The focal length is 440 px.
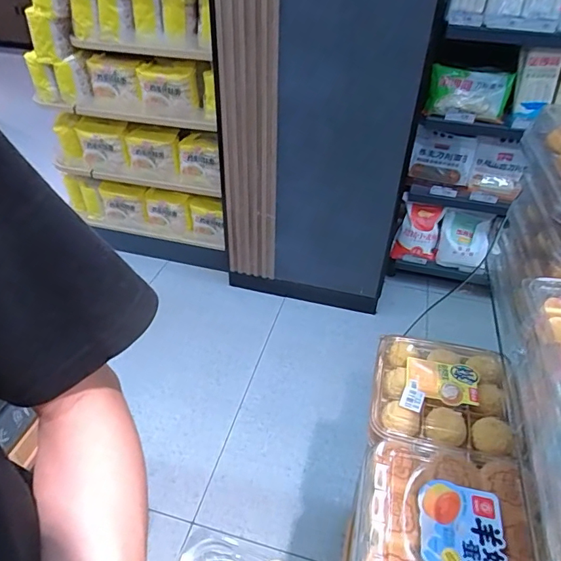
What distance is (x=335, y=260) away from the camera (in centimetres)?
179.4

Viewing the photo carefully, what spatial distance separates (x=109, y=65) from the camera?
5.181 feet

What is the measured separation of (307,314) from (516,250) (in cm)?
125.4

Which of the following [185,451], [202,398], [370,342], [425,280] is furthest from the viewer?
[425,280]

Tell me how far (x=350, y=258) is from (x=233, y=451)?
85.1 cm

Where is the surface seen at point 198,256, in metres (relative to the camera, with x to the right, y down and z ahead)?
(-0.358, -0.105, 1.944)

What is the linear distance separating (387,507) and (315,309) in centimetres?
129.0

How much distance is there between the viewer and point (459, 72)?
1.408 meters

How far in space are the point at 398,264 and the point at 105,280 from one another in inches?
67.78

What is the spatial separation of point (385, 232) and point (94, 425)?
1.499 m

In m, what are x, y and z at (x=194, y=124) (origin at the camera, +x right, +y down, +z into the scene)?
(-0.313, -0.570, 1.624)

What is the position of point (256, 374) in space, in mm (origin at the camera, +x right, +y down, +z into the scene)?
(-84, 331, 1560)

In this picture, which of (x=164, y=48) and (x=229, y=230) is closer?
(x=164, y=48)

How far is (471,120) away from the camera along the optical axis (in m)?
1.474

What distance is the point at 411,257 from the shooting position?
1820mm

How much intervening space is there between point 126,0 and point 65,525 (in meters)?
1.629

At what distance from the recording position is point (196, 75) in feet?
5.084

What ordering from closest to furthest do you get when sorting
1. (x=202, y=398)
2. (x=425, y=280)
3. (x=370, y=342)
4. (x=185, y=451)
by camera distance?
1. (x=185, y=451)
2. (x=202, y=398)
3. (x=370, y=342)
4. (x=425, y=280)

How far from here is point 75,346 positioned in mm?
268

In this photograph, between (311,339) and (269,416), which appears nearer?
(269,416)

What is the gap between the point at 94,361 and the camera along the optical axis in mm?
279

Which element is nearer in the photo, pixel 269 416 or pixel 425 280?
pixel 269 416

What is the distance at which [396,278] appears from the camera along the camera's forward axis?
1905 millimetres
